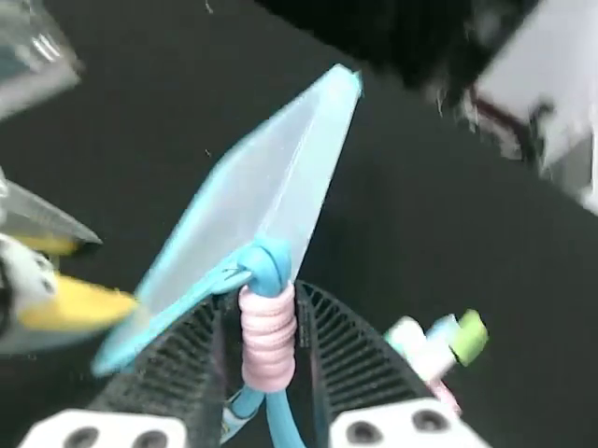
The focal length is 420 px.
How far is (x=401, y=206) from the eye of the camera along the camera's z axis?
37.3 centimetres

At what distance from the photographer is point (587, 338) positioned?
36.0 cm

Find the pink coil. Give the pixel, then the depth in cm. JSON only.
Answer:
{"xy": [268, 338], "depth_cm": 12.4}

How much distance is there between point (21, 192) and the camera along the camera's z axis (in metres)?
0.204

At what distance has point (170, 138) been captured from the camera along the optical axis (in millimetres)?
338

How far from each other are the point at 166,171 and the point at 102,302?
0.469ft

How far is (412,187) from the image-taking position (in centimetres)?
38.8

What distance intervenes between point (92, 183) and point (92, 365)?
0.411 feet

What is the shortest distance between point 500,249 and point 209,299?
338 mm

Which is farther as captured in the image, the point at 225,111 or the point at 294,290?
the point at 225,111

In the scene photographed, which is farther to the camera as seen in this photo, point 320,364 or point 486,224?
point 486,224

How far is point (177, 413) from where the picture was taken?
0.252 feet

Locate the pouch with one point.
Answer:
(270, 186)

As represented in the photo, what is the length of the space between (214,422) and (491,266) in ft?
1.100

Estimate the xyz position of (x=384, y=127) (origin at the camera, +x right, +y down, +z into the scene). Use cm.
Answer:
(8.9, -9.2, 41.6)

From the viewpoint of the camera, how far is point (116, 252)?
11.08 inches

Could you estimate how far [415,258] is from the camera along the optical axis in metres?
0.350

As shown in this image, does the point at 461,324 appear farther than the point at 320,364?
Yes

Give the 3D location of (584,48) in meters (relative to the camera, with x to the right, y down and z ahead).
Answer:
(0.900, -0.536, 1.308)
